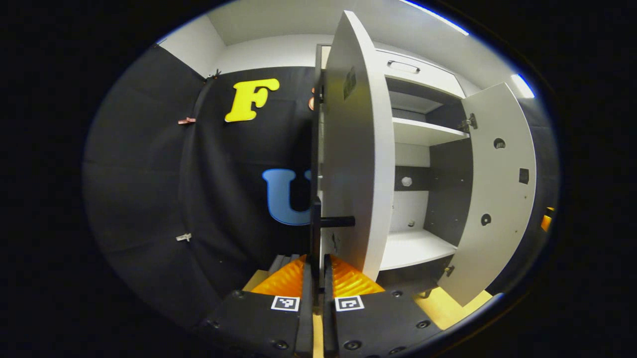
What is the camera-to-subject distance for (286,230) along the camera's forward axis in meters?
0.771

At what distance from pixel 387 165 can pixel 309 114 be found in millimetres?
746

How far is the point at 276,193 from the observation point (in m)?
0.750

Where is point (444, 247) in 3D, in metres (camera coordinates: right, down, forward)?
(0.459, 0.271, 0.389)

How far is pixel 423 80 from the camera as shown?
1.008 ft

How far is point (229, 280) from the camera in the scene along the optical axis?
75.0 cm

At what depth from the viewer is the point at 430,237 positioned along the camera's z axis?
0.503m

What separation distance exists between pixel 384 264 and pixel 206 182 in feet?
2.863

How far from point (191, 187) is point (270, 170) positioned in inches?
18.28

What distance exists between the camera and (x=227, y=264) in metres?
0.748

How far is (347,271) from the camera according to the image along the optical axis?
9.8cm

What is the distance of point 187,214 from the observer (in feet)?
2.058

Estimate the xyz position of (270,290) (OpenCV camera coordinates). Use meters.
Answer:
(-0.028, 0.074, 0.071)

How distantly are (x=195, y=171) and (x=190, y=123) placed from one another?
0.307 metres

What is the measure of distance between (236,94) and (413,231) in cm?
122.6

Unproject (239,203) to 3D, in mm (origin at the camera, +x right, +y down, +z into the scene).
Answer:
(-395, 125, 733)

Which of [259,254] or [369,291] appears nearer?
[369,291]

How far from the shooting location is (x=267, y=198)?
0.749m

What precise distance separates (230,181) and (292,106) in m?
0.537

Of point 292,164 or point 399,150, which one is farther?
point 292,164

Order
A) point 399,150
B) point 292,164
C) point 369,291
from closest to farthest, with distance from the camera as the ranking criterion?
1. point 369,291
2. point 399,150
3. point 292,164

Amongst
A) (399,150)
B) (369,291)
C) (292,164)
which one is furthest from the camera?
(292,164)

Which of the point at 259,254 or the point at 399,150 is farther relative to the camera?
the point at 259,254
